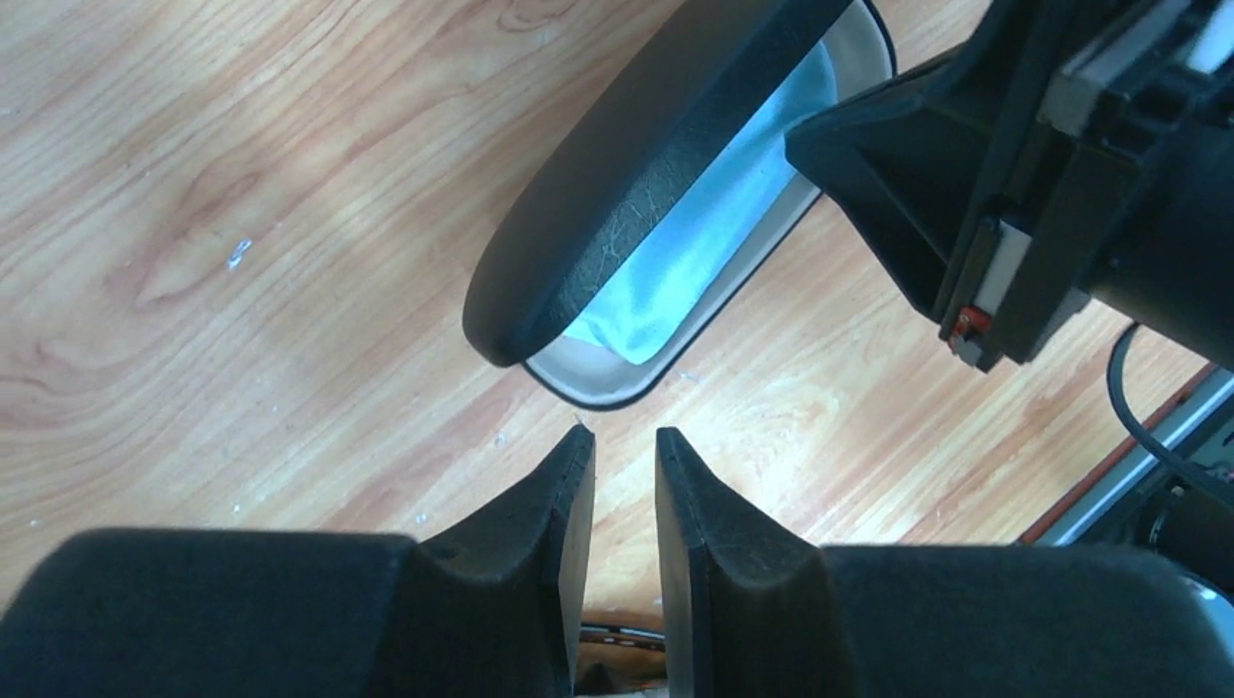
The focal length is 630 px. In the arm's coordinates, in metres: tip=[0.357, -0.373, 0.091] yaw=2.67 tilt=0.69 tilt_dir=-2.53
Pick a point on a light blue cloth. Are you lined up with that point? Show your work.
Light blue cloth: pixel (632, 319)
Where the gripper would land, going straight down: (560, 365)
Gap right in the image ≈ 0.023 m
Gap up in the image ≈ 0.014 m
Image right, in the arm's axes = (cos(yaw), sin(yaw)) = (cos(2.67), sin(2.67)) = (-0.891, 0.454)
Image up, in the arm's axes = (-sin(yaw), cos(yaw)) = (-0.454, -0.891)
Move = gap right × image right + gap up × image up = 0.023 × (-0.891, 0.454) + 0.014 × (-0.454, -0.891) = (-0.027, -0.002) m
New position = tip + move = (0.357, -0.373) + (-0.027, -0.002) = (0.330, -0.375) m
Length of the move = √((-0.027)² + (-0.002)²) = 0.027 m
Lined up (within 0.02 m)? 0.027 ≥ 0.02, so no
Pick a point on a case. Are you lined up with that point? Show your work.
Case: pixel (657, 167)
Where the gripper would land, going straight down: (560, 365)
Gap right in the image ≈ 0.006 m
Gap up in the image ≈ 0.060 m
Image right, in the arm's axes = (cos(yaw), sin(yaw)) = (cos(2.67), sin(2.67)) = (-0.891, 0.454)
Image up, in the arm's axes = (-sin(yaw), cos(yaw)) = (-0.454, -0.891)
Move = gap right × image right + gap up × image up = 0.006 × (-0.891, 0.454) + 0.060 × (-0.454, -0.891) = (-0.033, -0.051) m
New position = tip + move = (0.357, -0.373) + (-0.033, -0.051) = (0.324, -0.424) m
Length of the move = √((-0.033)² + (-0.051)²) = 0.061 m
Lined up (within 0.02 m)? 0.061 ≥ 0.02, so no
